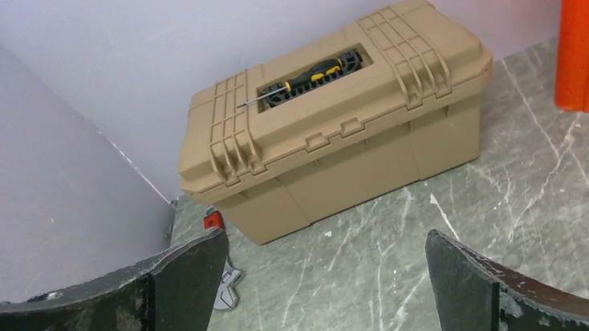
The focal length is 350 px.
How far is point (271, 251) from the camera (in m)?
0.59
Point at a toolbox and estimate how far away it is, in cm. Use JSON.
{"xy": [345, 152], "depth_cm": 49.0}
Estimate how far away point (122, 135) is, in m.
0.69
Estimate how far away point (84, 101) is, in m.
0.63
